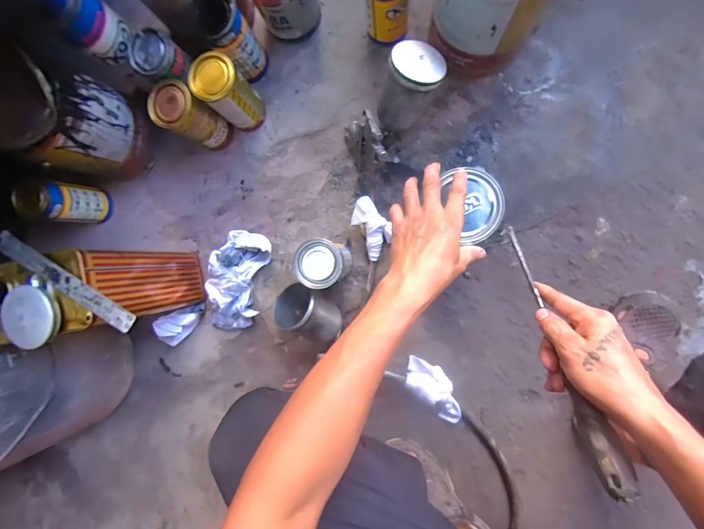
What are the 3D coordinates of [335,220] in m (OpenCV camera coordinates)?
(-0.031, -0.082, 0.622)

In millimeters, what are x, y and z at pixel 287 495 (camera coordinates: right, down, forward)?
(-53, 189, 270)

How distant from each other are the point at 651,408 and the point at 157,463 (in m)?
0.837

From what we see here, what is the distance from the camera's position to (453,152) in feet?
1.932

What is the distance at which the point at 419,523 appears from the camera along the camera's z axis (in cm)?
40.0

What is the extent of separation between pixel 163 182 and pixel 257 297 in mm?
324

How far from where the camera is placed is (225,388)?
661 millimetres

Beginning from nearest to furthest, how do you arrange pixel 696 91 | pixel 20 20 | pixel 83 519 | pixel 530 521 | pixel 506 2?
pixel 506 2 < pixel 20 20 < pixel 696 91 < pixel 530 521 < pixel 83 519

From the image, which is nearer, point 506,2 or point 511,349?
point 506,2

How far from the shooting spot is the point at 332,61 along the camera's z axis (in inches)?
24.50

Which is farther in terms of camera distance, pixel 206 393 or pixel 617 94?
pixel 206 393

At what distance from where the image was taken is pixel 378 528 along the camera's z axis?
36.7 centimetres

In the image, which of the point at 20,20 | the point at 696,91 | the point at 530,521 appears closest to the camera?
the point at 20,20

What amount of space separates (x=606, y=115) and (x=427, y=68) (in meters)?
0.332

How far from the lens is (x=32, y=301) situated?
0.407 metres

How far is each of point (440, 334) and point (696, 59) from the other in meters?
0.609

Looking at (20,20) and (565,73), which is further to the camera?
(565,73)

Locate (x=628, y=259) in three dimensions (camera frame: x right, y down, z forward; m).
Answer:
(0.472, -0.008, 0.561)

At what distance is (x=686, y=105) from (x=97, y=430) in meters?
1.236

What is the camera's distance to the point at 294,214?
2.071ft

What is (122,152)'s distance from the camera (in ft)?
1.993

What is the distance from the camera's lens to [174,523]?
2.298 feet

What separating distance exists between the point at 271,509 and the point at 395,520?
194mm
